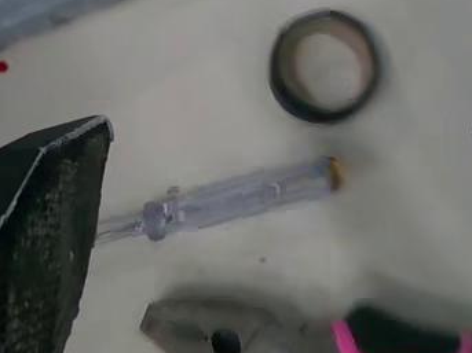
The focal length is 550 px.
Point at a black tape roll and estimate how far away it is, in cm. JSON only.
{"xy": [295, 99], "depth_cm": 20.2}
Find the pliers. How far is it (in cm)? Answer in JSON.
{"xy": [231, 344], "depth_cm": 17.1}
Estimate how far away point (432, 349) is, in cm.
16.2
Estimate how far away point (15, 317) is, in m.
0.06
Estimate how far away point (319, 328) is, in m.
0.17
